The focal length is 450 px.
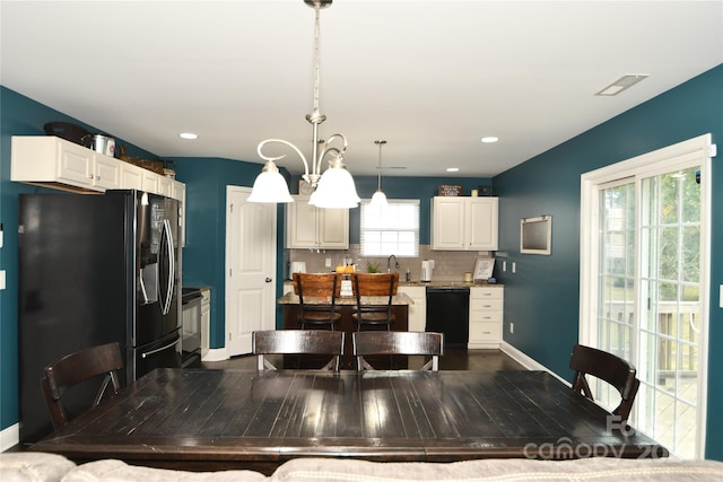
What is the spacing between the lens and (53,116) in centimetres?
342

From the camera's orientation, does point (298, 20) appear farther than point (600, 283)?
No

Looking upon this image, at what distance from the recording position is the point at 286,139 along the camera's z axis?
4363 millimetres

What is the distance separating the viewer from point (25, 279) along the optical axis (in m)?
3.04

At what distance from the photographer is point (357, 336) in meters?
2.45

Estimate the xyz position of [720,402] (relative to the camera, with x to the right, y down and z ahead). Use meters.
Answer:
(1.92, 0.86, 2.41)

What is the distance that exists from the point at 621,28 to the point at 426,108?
149cm

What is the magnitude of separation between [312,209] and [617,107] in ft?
13.6

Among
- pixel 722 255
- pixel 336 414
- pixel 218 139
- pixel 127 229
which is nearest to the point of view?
pixel 336 414

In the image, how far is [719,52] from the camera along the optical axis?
2.29 meters

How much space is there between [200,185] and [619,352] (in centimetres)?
468

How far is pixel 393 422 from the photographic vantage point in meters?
1.63

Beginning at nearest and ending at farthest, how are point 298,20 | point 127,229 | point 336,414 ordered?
point 336,414, point 298,20, point 127,229

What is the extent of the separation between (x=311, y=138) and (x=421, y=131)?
3.56ft

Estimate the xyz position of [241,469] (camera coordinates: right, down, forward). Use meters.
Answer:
(-0.40, 0.75, 1.48)

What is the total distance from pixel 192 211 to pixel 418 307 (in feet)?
10.3

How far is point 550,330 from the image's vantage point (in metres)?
4.73

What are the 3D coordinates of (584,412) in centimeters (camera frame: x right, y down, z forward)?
(87, 67, 176)

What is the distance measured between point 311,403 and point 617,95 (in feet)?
9.03

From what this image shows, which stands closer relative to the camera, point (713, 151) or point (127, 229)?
point (713, 151)

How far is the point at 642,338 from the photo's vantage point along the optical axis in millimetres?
3277

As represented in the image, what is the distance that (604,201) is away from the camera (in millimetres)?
3891

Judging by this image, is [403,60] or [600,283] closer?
[403,60]
